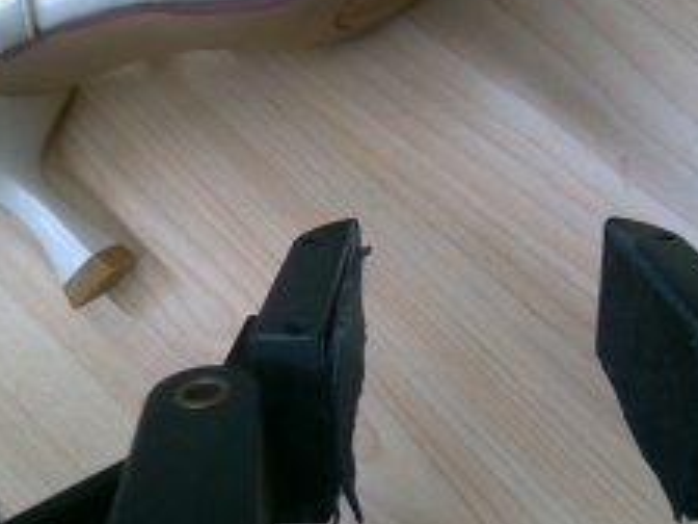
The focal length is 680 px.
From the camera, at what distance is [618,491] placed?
171 mm

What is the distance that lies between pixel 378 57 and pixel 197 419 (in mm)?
147

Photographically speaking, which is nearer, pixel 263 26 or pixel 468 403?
pixel 263 26

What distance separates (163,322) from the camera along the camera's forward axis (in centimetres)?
19.4

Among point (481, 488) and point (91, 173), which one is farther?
point (91, 173)

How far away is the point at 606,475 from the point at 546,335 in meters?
0.039

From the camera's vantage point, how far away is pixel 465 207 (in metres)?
0.185

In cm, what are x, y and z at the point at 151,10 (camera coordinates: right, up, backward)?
(-4.0, 5.2, -14.3)

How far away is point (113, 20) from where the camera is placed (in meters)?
0.146

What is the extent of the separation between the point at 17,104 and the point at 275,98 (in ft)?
0.213

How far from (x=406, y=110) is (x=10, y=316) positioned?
0.408ft

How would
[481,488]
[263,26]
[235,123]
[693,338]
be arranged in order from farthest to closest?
[235,123] → [481,488] → [263,26] → [693,338]

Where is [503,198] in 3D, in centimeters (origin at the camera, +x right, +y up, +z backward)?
(4.3, 1.8, -18.3)

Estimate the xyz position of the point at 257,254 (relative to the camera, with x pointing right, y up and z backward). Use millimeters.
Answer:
(-25, 2, -192)

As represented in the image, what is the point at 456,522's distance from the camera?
0.177 m

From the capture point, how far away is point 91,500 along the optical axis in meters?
0.070

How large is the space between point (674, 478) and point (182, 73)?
172 millimetres

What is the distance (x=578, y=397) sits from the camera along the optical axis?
0.175 metres

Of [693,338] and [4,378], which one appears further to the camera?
[4,378]

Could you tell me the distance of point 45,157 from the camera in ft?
0.671

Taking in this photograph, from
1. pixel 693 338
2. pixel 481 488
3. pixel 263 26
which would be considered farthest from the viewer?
pixel 481 488

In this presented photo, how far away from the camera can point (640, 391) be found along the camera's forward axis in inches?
3.43

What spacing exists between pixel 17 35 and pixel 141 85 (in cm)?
5.5
